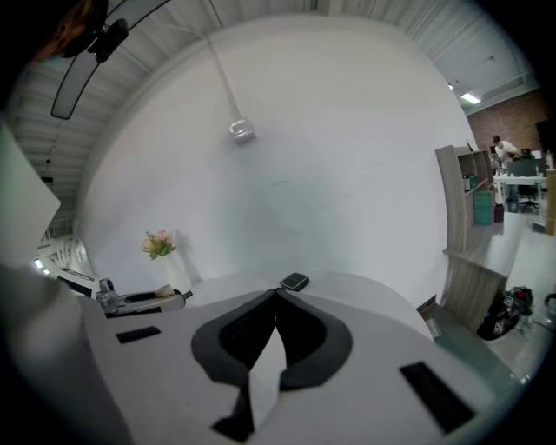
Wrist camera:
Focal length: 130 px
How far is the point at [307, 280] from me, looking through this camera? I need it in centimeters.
34.1 cm
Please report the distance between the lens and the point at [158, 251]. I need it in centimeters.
43.2 cm
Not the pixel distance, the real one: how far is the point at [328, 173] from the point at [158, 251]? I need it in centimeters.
76.6 cm
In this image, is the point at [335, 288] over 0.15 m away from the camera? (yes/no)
yes
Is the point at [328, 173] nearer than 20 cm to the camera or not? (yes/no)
no
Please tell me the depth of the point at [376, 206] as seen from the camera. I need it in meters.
0.471 m
